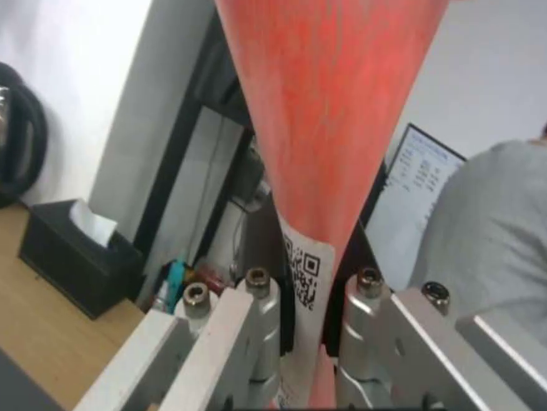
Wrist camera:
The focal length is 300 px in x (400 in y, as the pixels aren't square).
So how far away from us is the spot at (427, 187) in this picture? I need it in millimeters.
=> 2310 millimeters.
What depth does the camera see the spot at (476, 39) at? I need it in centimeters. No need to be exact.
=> 239 centimeters.
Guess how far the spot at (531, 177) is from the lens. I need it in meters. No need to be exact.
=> 0.69 meters.
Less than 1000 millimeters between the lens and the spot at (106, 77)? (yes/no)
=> Yes.
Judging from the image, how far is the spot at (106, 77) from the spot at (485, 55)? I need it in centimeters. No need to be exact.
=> 273 centimeters.
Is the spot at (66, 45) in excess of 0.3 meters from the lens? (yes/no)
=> Yes.
